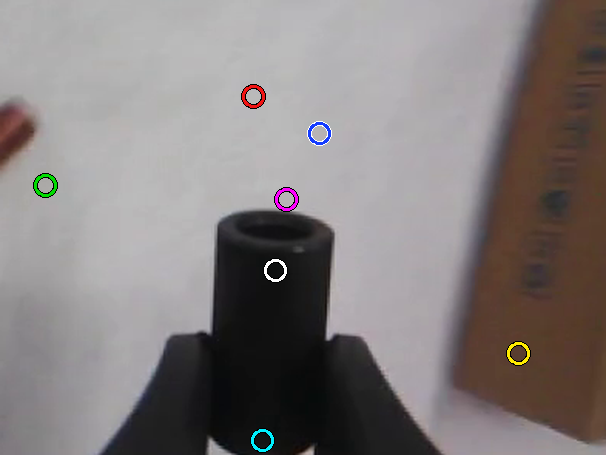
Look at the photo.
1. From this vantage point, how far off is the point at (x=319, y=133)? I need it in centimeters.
18.2 cm
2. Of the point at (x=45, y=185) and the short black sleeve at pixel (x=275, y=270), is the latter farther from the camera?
No
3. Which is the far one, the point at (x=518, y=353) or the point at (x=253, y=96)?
The point at (x=518, y=353)
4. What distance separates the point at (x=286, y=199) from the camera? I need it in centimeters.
18.2 cm
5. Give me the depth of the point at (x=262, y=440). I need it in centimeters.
11.0 cm
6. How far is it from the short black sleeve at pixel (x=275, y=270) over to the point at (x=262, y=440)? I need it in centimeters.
2.4 cm
